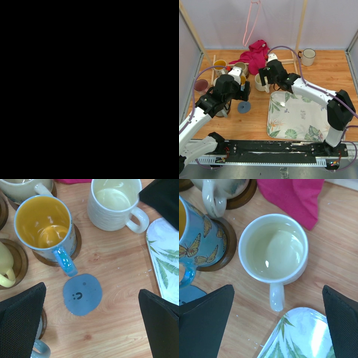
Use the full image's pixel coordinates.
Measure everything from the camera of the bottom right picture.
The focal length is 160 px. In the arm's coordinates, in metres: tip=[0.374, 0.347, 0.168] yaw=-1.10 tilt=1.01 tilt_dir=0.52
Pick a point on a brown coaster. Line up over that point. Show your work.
Brown coaster: pixel (227, 250)
Spot straight below the gripper: (281, 289)
Error right in the image ≈ -0.107 m
Error up in the image ≈ 0.070 m
Image right, in the arm's axes = (cos(yaw), sin(yaw)) = (cos(-1.10), sin(-1.10)) = (0.454, -0.891)
Image up, in the arm's axes = (-sin(yaw), cos(yaw)) = (0.891, 0.454)
Move = error right × image right + error up × image up = -0.107 × (0.454, -0.891) + 0.070 × (0.891, 0.454) = (0.014, 0.127) m
Goal = tip + move = (0.374, 0.347) + (0.014, 0.127) = (0.388, 0.474) m
Distance to move = √(0.014² + 0.127²) = 0.128 m
Lined up to begin with (within 0.02 m)? 0.128 ≥ 0.02, so no
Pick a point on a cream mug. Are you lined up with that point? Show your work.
Cream mug: pixel (277, 250)
Spot straight below the gripper: (281, 289)
Error right in the image ≈ -0.015 m
Error up in the image ≈ 0.070 m
Image right, in the arm's axes = (cos(yaw), sin(yaw)) = (cos(-1.10), sin(-1.10)) = (0.454, -0.891)
Image up, in the arm's axes = (-sin(yaw), cos(yaw)) = (0.891, 0.454)
Move = error right × image right + error up × image up = -0.015 × (0.454, -0.891) + 0.070 × (0.891, 0.454) = (0.056, 0.045) m
Goal = tip + move = (0.374, 0.347) + (0.056, 0.045) = (0.430, 0.392) m
Distance to move = √(0.056² + 0.045²) = 0.072 m
Lined up (within 0.02 m)? 0.072 ≥ 0.02, so no
